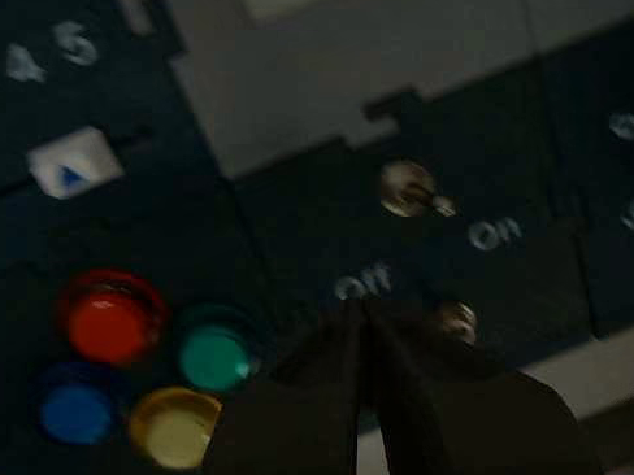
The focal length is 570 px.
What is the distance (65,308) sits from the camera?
165mm

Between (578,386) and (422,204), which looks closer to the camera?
(422,204)

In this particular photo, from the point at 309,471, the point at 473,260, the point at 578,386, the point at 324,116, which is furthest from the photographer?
the point at 578,386

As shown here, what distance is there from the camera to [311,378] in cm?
9.1

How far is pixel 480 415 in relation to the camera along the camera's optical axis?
0.259 feet

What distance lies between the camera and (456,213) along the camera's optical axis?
0.17 metres

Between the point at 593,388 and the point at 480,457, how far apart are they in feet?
0.91

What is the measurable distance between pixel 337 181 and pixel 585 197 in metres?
0.08

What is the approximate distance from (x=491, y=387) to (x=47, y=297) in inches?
5.18

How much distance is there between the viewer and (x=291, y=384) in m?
0.09

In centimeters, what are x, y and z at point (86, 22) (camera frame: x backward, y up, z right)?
(-13.9, 5.4, -5.7)

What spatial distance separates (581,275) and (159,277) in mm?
136

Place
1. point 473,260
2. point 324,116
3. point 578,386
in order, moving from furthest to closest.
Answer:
point 578,386, point 473,260, point 324,116

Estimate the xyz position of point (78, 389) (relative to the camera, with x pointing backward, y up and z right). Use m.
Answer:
(-0.169, -0.045, -0.071)

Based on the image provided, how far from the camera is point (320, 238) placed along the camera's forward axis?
16.9 cm

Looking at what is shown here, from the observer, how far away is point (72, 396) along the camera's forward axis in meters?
0.17

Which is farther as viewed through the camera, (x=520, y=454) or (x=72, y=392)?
(x=72, y=392)

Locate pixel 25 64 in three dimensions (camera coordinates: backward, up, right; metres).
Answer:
(-0.141, 0.044, -0.074)

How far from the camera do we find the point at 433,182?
16.8 cm

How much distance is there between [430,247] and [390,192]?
2.3 centimetres

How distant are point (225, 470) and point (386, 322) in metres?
0.06

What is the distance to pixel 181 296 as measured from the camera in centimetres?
17.1

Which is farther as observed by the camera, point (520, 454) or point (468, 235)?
point (468, 235)
